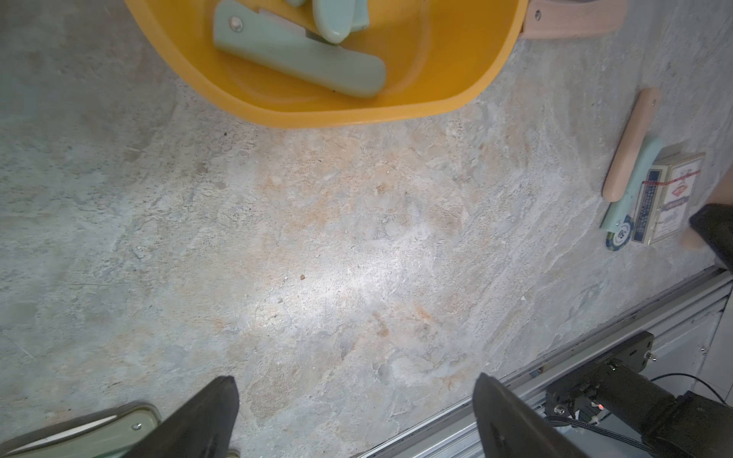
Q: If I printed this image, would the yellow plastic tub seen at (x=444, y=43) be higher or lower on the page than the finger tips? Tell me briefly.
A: The yellow plastic tub seen at (x=444, y=43) is higher in the image.
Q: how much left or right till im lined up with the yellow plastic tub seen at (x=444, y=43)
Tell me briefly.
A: It's 0.05 meters right.
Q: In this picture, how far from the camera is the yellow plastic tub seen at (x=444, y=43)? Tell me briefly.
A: Looks like 0.16 meters.
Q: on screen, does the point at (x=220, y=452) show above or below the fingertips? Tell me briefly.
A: The point at (x=220, y=452) appears below the fingertips in the shot.
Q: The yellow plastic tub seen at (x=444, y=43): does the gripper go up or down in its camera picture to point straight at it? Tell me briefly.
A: Up, in the image.
